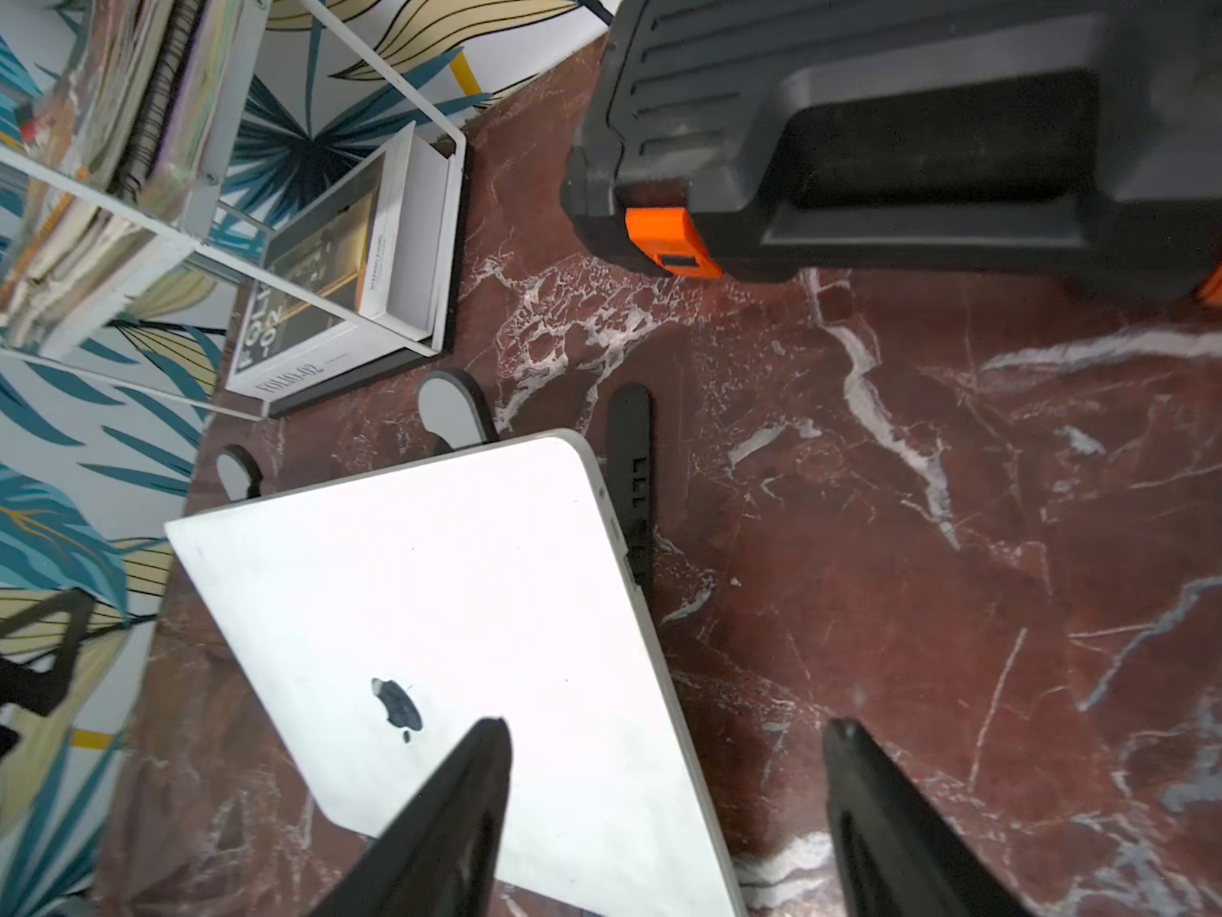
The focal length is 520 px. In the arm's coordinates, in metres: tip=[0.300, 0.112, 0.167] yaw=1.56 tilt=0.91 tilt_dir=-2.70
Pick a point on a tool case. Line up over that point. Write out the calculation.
Tool case: pixel (1151, 147)
Going straight down, the gripper lands at: (843, 685)
Gap right in the picture ≈ 0.117 m
Gap up in the picture ≈ 0.141 m
Picture right, in the arm's axes = (cos(yaw), sin(yaw)) = (cos(1.56), sin(1.56)) = (0.011, 1.000)
Picture up, in the arm's axes = (-sin(yaw), cos(yaw)) = (-1.000, 0.011)
Move = gap right * picture right + gap up * picture up = 0.117 * (0.011, 1.000) + 0.141 * (-1.000, 0.011) = (-0.140, 0.119) m
Goal = tip + move = (0.300, 0.112) + (-0.140, 0.119) = (0.160, 0.231) m
Distance to move = sqrt((-0.140)^2 + 0.119^2) = 0.184 m
Lined up to begin with (within 0.02 m)? 0.184 >= 0.02, so no
